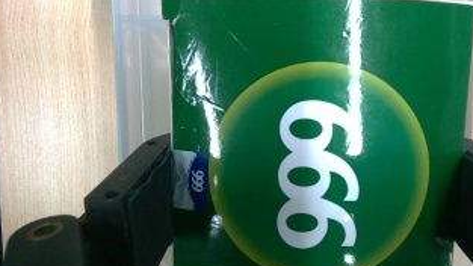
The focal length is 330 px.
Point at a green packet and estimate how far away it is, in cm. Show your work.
Location: (321, 80)
Edges: (176, 152), (460, 154)
Apparent span = sqrt((460 - 176)^2 + (154 - 152)^2) = 284 px
Real span: about 6.9 cm
Depth = focal length * real span / apparent span = 330 * 6.9 / 284 = 8.0 cm
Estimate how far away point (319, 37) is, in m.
0.071
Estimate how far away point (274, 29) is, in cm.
7.2
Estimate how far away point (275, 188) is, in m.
0.077
